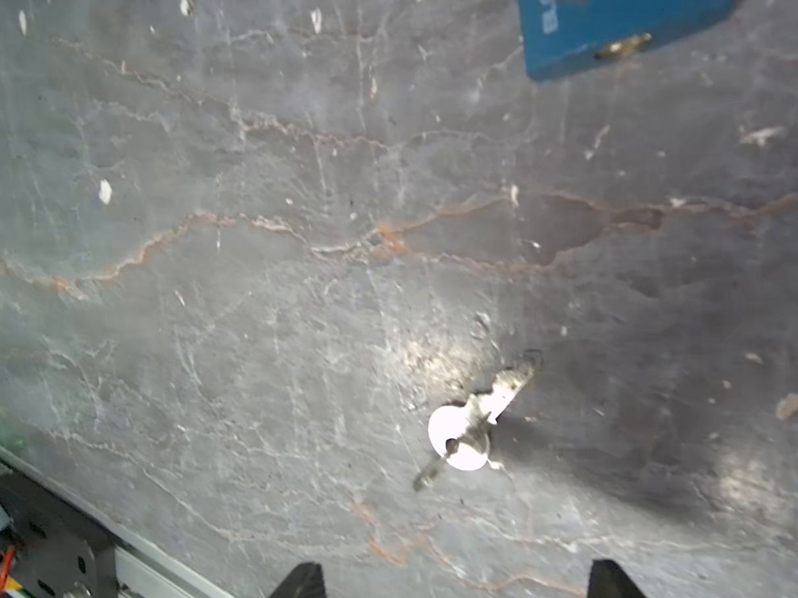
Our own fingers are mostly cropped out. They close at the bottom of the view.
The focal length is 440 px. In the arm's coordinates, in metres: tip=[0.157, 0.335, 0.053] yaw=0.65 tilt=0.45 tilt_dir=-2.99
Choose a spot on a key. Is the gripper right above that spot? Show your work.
Key: pixel (479, 415)
Spot straight below the gripper: (507, 487)
Error right in the image ≈ -0.009 m
Error up in the image ≈ 0.022 m
Image right, in the arm's axes = (cos(yaw), sin(yaw)) = (cos(0.65), sin(0.65)) = (0.796, 0.605)
Image up, in the arm's axes = (-sin(yaw), cos(yaw)) = (-0.605, 0.796)
Move = error right × image right + error up × image up = -0.009 × (0.796, 0.605) + 0.022 × (-0.605, 0.796) = (-0.020, 0.012) m
Target = tip + move = (0.157, 0.335) + (-0.020, 0.012) = (0.137, 0.347) m
Length of the move = √((-0.020)² + 0.012²) = 0.023 m
Lined up (within 0.02 m)? 0.023 ≥ 0.02, so no
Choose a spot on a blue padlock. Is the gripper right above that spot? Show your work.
Blue padlock: pixel (624, 12)
Spot straight below the gripper: (507, 487)
Error right in the image ≈ 0.024 m
Error up in the image ≈ 0.107 m
Image right, in the arm's axes = (cos(yaw), sin(yaw)) = (cos(0.65), sin(0.65)) = (0.796, 0.605)
Image up, in the arm's axes = (-sin(yaw), cos(yaw)) = (-0.605, 0.796)
Move = error right × image right + error up × image up = 0.024 × (0.796, 0.605) + 0.107 × (-0.605, 0.796) = (-0.046, 0.100) m
Target = tip + move = (0.157, 0.335) + (-0.046, 0.100) = (0.111, 0.435) m
Length of the move = √((-0.046)² + 0.100²) = 0.110 m
Lined up (within 0.02 m)? 0.110 ≥ 0.02, so no
